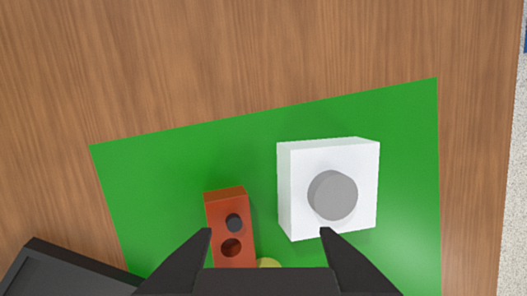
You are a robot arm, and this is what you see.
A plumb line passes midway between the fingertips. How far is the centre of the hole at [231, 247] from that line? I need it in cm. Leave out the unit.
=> 3.2
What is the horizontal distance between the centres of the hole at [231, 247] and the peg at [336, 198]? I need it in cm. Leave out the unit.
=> 8.2
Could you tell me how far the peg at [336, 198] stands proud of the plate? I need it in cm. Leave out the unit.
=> 1.2
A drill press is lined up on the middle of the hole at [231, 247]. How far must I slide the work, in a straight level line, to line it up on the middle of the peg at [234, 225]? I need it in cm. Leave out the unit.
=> 2.2
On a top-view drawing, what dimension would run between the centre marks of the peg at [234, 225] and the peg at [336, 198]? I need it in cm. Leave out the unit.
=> 7.2
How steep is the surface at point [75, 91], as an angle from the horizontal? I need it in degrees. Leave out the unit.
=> 0
